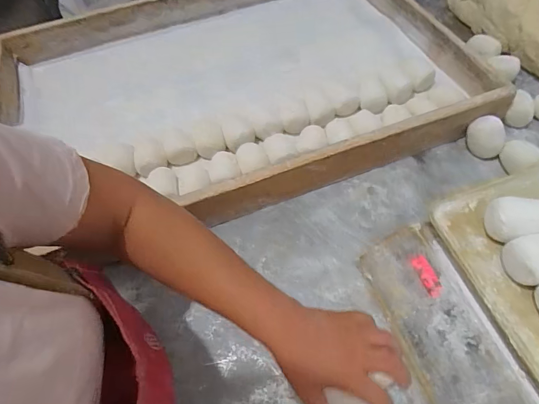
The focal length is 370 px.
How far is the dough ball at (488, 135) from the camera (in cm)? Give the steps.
Endpoints: (485, 115), (485, 160)
Actual size ≈ 7.1 cm
Size in the image = 160 − 115 = 45 px
Distance from the camera = focal length × actual size ÷ size in the image = 370 × 7.1 ÷ 45 = 58.4 cm
